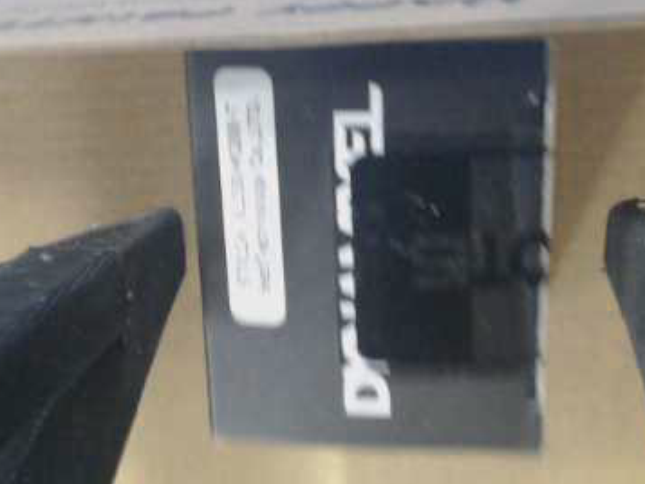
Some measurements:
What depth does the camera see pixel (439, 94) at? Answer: around 146 mm
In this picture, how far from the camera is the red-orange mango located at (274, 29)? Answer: not in the image
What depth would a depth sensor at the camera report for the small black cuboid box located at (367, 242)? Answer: around 154 mm
